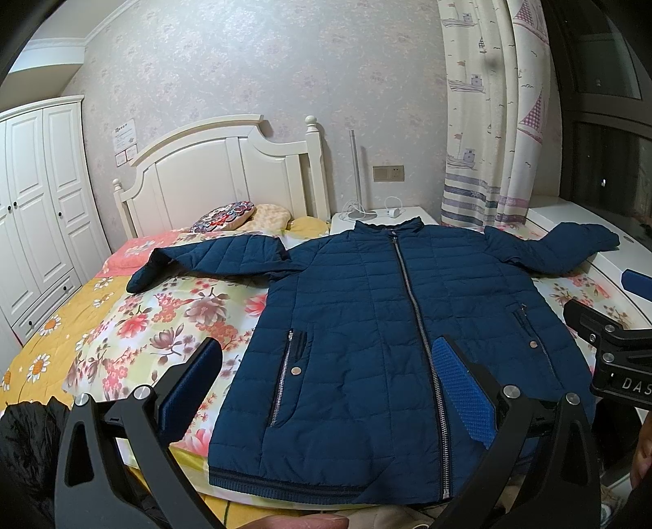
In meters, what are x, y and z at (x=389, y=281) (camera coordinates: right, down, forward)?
(0.104, 0.020, 0.416)

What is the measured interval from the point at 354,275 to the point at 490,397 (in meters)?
0.392

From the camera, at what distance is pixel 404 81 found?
103.3cm

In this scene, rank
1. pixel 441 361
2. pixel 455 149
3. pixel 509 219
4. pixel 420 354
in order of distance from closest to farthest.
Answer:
pixel 441 361 < pixel 420 354 < pixel 509 219 < pixel 455 149

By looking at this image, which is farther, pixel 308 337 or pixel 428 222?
pixel 428 222

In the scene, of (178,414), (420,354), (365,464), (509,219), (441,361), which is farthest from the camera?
(509,219)

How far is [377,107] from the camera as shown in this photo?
113.2 cm

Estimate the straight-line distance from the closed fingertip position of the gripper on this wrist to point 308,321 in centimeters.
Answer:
22.7

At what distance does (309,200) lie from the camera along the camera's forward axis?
4.597 ft

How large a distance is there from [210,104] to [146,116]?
544 mm

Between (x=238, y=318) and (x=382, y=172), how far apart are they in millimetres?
1182

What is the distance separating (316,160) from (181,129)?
0.871 m

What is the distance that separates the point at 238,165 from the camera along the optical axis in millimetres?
1294

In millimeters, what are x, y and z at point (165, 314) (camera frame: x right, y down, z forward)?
(-316, 88, 412)

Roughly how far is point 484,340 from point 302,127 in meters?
1.326

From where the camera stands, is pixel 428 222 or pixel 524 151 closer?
pixel 524 151

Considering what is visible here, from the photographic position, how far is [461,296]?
341 mm

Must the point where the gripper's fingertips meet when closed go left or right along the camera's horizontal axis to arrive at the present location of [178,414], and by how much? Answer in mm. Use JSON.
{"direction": "left", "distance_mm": 49}

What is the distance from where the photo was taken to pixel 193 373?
0.078 meters

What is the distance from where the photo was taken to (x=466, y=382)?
7.4 centimetres

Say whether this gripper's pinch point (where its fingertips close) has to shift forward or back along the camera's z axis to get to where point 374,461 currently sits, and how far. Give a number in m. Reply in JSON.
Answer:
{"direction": "forward", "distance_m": 0.035}

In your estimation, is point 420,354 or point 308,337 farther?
point 308,337

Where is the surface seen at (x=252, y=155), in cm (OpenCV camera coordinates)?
(-42.4, -64.0, 126.4)

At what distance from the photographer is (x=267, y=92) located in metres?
1.112

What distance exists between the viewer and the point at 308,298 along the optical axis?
401mm

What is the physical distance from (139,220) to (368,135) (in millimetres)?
1693

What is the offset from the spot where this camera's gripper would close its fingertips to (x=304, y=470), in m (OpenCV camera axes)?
(-0.020, 0.137, 0.034)
